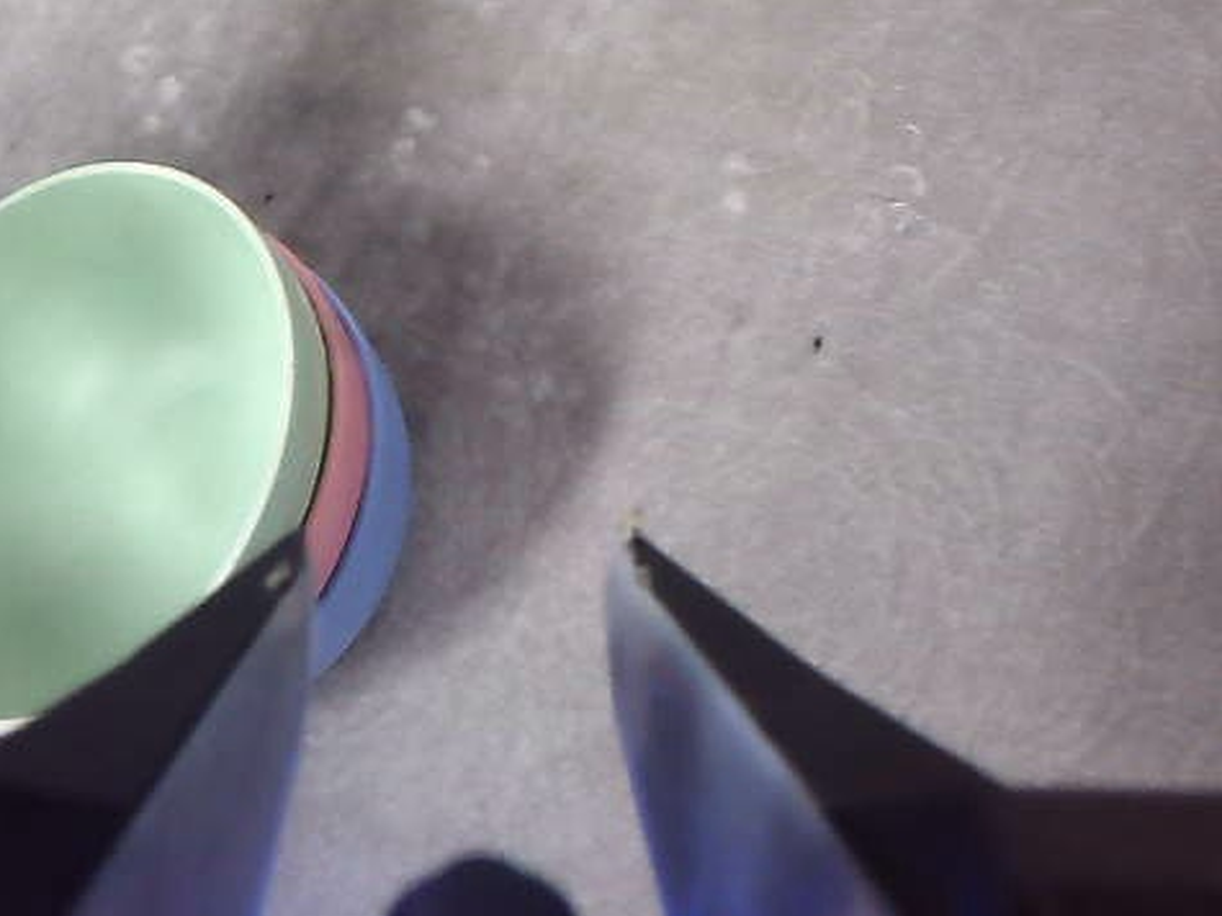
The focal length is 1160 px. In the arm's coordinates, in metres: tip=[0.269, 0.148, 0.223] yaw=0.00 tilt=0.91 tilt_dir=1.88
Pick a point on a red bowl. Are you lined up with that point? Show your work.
Red bowl: pixel (338, 433)
Spot straight below the gripper: (735, 781)
Gap right in the picture ≈ -0.077 m
Gap up in the picture ≈ 0.072 m
Picture right, in the arm's axes = (cos(yaw), sin(yaw)) = (cos(0.00), sin(0.00)) = (1.000, 0.000)
Picture up, in the arm's axes = (-sin(yaw), cos(yaw)) = (0.000, 1.000)
Move = gap right * picture right + gap up * picture up = -0.077 * (1.000, 0.000) + 0.072 * (0.000, 1.000) = (-0.077, 0.072) m
New position = tip + move = (0.269, 0.148) + (-0.077, 0.072) = (0.192, 0.220) m
Length of the move = sqrt((-0.077)^2 + 0.072^2) = 0.105 m
Lined up (within 0.02 m)? 0.105 >= 0.02, so no
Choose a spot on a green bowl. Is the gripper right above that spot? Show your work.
Green bowl: pixel (55, 443)
Spot straight below the gripper: (735, 781)
Gap right in the picture ≈ -0.194 m
Gap up in the picture ≈ 0.099 m
Picture right, in the arm's axes = (cos(yaw), sin(yaw)) = (cos(0.00), sin(0.00)) = (1.000, 0.000)
Picture up, in the arm's axes = (-sin(yaw), cos(yaw)) = (0.000, 1.000)
Move = gap right * picture right + gap up * picture up = -0.194 * (1.000, 0.000) + 0.099 * (0.000, 1.000) = (-0.194, 0.099) m
New position = tip + move = (0.269, 0.148) + (-0.194, 0.099) = (0.075, 0.247) m
Length of the move = sqrt((-0.194)^2 + 0.099^2) = 0.218 m
Lined up (within 0.02 m)? 0.218 >= 0.02, so no
